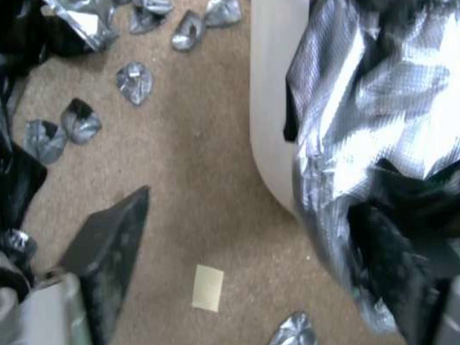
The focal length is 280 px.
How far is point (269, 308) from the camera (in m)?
0.349
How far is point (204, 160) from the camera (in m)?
0.400
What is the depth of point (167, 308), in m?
0.352
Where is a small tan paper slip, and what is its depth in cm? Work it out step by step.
Position in the image: (207, 287)
Endpoints: (193, 286), (221, 290)
Size in the image = sqrt((221 - 193)**2 + (290 - 286)**2) = 28 px
Actual size ~ 3.6 cm
Distance from the camera = focal length * actual size / size in the image = 280 * 3.6 / 28 = 36.0 cm
